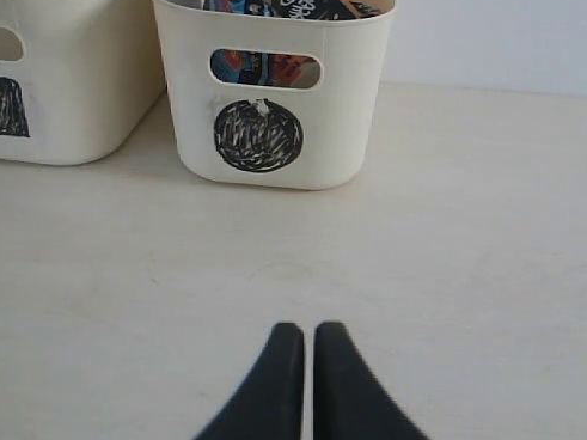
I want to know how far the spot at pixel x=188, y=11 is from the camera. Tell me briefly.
15.2in from the camera.
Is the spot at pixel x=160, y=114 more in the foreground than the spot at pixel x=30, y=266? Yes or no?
no
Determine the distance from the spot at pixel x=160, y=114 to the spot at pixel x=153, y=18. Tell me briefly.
Just about 3.6in.
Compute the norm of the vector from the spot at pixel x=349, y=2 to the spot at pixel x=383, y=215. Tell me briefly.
Roughly 7.5in in a straight line.
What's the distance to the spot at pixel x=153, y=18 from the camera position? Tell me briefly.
Around 20.4in.
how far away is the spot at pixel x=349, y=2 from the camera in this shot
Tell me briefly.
Close to 19.8in.
